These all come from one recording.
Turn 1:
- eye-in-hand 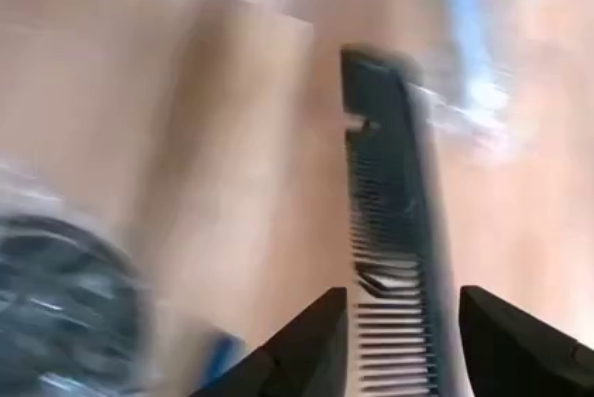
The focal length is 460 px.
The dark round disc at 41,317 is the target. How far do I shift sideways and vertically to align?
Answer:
Centering the claw on the dark round disc at 41,317 means moving it 4.1 inches left and 0.6 inches down.
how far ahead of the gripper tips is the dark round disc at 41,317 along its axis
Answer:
Along the gripper's pointing direction, the dark round disc at 41,317 lies ahead of the fingertips by 0.6 inches.
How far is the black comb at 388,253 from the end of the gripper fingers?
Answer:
The distance separating the black comb at 388,253 from the fingertips is 2.5 inches.
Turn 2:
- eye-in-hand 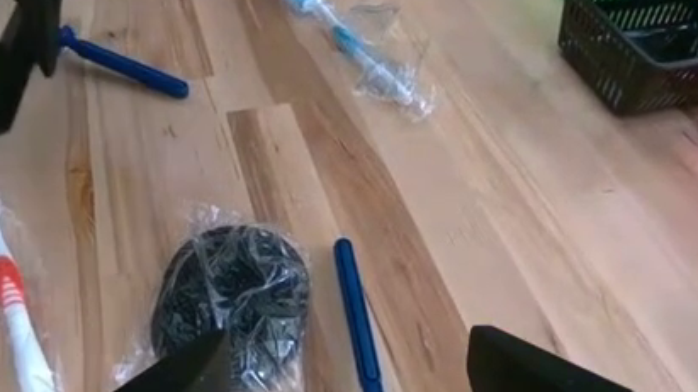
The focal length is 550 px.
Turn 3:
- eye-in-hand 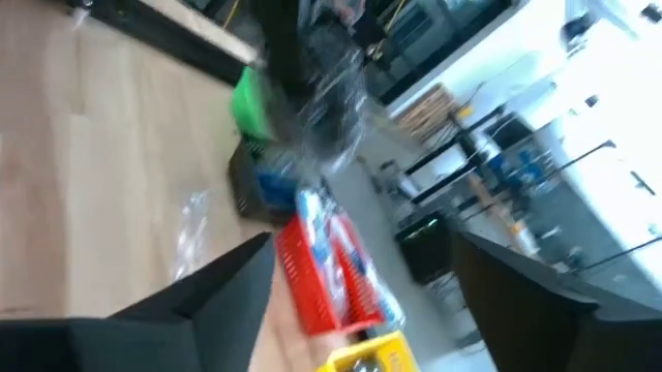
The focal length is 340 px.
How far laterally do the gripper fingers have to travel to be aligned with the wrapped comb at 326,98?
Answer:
Taken left-right from the claw, the wrapped comb at 326,98 is located 0.7 inches left.
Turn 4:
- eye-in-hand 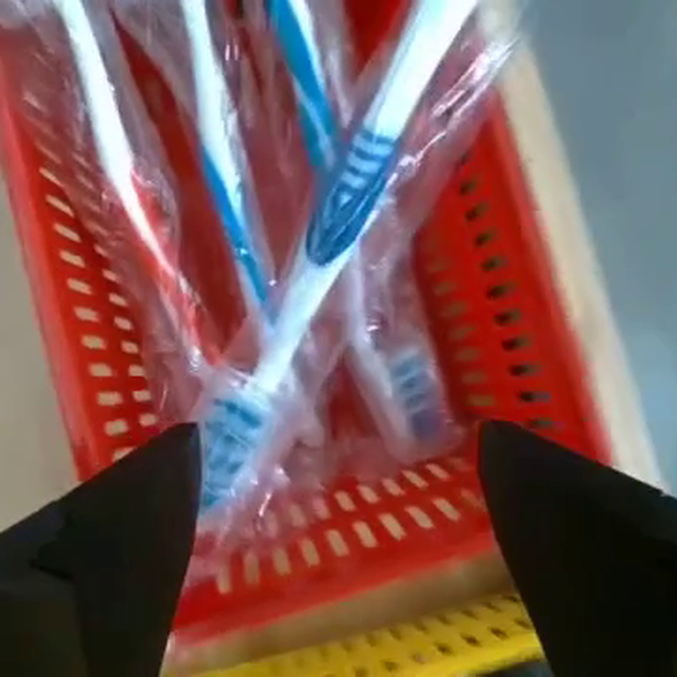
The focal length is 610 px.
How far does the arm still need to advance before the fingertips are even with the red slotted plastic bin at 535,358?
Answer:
The gripper's remaining advance to be level with the red slotted plastic bin at 535,358 is 1.5 inches.
